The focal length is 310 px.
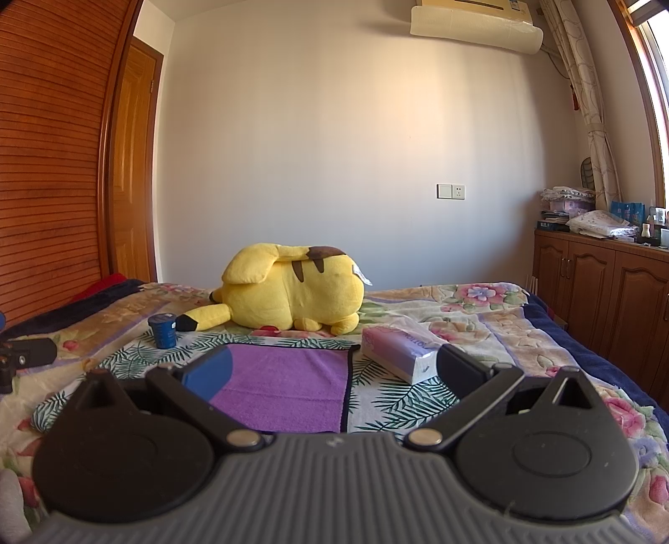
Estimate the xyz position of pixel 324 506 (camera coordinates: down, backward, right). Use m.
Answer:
(0.035, -0.040, -0.002)

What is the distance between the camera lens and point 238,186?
61.91 inches

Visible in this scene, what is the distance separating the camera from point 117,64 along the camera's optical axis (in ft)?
2.242

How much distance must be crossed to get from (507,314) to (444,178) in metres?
0.958

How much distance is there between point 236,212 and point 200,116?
25.84 inches

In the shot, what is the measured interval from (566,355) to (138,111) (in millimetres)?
2131

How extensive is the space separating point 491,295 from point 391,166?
2.985 ft

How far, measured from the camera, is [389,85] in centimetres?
138.6

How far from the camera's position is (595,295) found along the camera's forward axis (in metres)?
0.854

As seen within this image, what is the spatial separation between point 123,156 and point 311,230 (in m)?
1.144

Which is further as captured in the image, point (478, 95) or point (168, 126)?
point (168, 126)

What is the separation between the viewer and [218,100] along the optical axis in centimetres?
147.1

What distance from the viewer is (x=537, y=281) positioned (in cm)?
136.3

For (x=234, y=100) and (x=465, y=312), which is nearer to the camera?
(x=465, y=312)

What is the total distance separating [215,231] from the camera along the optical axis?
1.637 meters

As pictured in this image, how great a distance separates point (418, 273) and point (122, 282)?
1354 mm

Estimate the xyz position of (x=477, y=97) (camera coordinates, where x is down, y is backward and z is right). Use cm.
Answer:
(-102.4, -133.8, 74.5)

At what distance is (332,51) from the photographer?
1365 mm

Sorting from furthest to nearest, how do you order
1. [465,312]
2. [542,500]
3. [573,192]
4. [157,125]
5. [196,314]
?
[157,125], [573,192], [465,312], [196,314], [542,500]

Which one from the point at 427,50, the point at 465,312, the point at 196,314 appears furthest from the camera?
the point at 427,50

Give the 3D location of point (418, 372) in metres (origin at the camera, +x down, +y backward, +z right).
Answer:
(0.131, -0.449, 0.119)

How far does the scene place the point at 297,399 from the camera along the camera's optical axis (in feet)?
1.383

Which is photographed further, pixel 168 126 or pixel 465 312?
pixel 168 126
